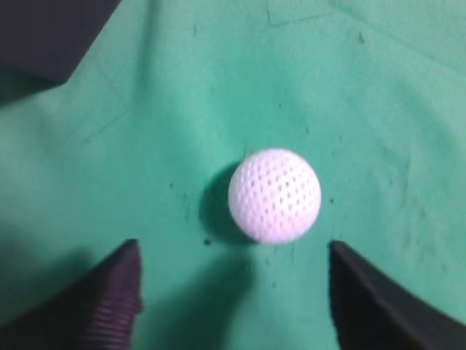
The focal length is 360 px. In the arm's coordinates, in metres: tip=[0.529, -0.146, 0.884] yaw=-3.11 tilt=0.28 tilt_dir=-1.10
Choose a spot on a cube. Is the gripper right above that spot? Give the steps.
Cube: pixel (51, 33)
Where the gripper would land: (238, 210)
Offset right in the picture ≈ -0.075 m
Offset up in the picture ≈ 0.072 m
Picture right, in the arm's axes = (cos(yaw), sin(yaw)) = (cos(-3.11), sin(-3.11)) = (-1.000, -0.032)
Picture up, in the arm's axes = (-sin(yaw), cos(yaw)) = (0.032, -1.000)
Move = offset right * picture right + offset up * picture up = -0.075 * (-1.000, -0.032) + 0.072 * (0.032, -1.000) = (0.077, -0.070) m
New position = tip + move = (0.529, -0.146) + (0.077, -0.070) = (0.606, -0.216) m
Distance to move = sqrt(0.077^2 + (-0.070)^2) = 0.104 m
Lined up (within 0.02 m)? 0.104 >= 0.02, so no
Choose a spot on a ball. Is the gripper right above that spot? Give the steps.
Ball: pixel (274, 194)
Where the gripper would land: (238, 210)
Offset right in the picture ≈ 0.014 m
Offset up in the picture ≈ 0.009 m
Picture right, in the arm's axes = (cos(yaw), sin(yaw)) = (cos(-3.11), sin(-3.11)) = (-1.000, -0.032)
Picture up, in the arm's axes = (-sin(yaw), cos(yaw)) = (0.032, -1.000)
Move = offset right * picture right + offset up * picture up = 0.014 * (-1.000, -0.032) + 0.009 * (0.032, -1.000) = (-0.014, -0.009) m
New position = tip + move = (0.529, -0.146) + (-0.014, -0.009) = (0.515, -0.155) m
Distance to move = sqrt((-0.014)^2 + (-0.009)^2) = 0.017 m
Lined up (within 0.02 m)? 0.017 < 0.02, so yes
